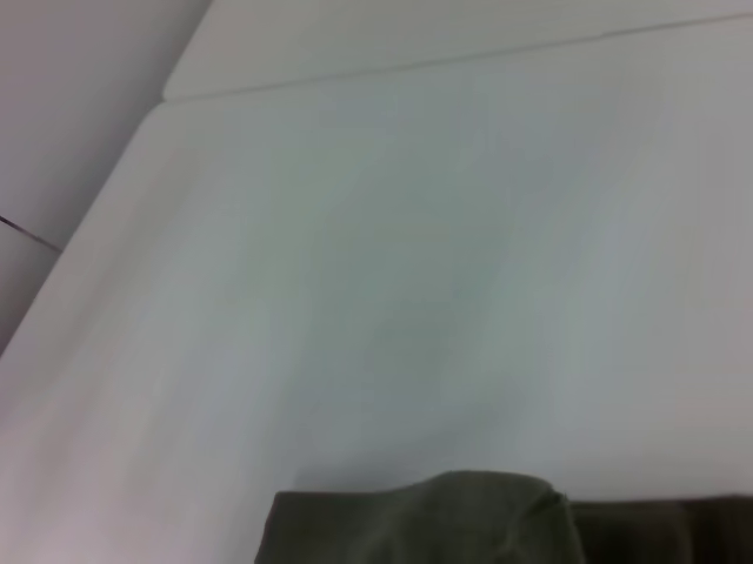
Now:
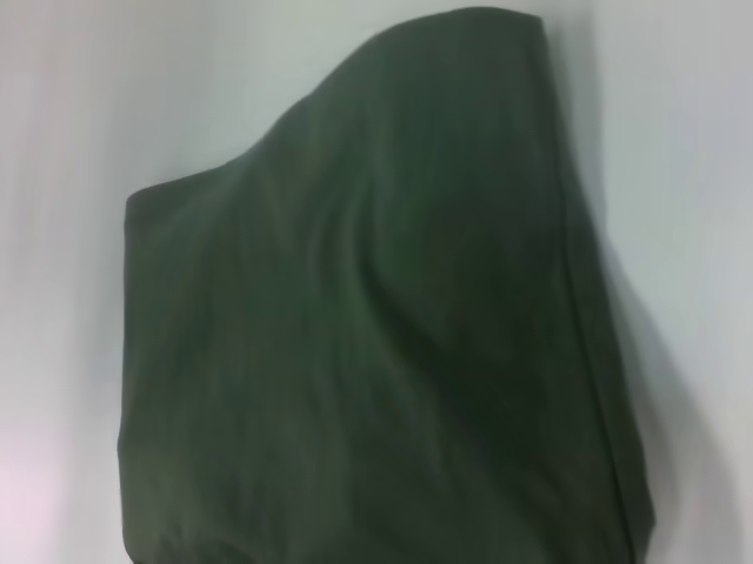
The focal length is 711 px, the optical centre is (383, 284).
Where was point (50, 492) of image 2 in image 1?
out of view
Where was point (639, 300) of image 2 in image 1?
out of view
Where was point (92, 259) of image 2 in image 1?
[207, 514]
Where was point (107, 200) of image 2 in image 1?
[245, 453]
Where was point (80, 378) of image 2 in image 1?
out of view
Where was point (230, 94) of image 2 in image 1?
[422, 394]
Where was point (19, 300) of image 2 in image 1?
[108, 522]
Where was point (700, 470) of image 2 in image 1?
out of view
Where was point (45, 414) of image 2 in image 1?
out of view
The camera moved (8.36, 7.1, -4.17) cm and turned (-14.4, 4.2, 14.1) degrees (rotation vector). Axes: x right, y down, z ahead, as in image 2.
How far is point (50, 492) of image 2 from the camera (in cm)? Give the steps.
In image 1: out of view, so can't triangulate
Depth by eye ≈ 47.9 cm
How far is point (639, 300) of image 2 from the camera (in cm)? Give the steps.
In image 1: out of view, so can't triangulate
Depth by eye ≈ 24.8 cm
